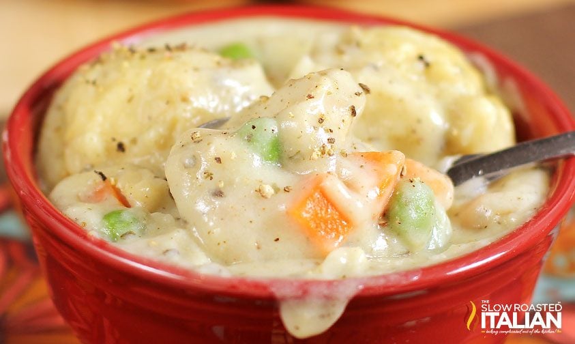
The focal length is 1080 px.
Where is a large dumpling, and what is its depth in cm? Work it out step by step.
Location: (140, 107)
Opposite edges: (39, 144), (258, 64)
Size in pixels = √((258 − 39)² + (144 − 64)²) = 233 px
Actual size ≈ 4.1 cm
Distance from the camera = focal length × actual size ÷ size in pixels = 1080 × 4.1 ÷ 233 = 19.0 cm
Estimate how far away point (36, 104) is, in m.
0.197
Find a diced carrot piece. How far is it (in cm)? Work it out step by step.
Location: (320, 216)
Opposite edges: (306, 182), (334, 248)
Size in pixels = √((334 − 306)² + (248 − 182)²) = 72 px
Actual size ≈ 1.1 cm
Distance from the camera = focal length × actual size ÷ size in pixels = 1080 × 1.1 ÷ 72 = 16.5 cm
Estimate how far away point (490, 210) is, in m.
0.172
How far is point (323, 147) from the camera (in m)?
0.166
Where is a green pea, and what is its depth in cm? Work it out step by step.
Location: (413, 213)
Opposite edges: (410, 179), (415, 250)
Size in pixels = √((415 − 410)² + (250 − 179)²) = 71 px
Actual size ≈ 1.1 cm
Distance from the camera = focal length × actual size ÷ size in pixels = 1080 × 1.1 ÷ 71 = 16.7 cm
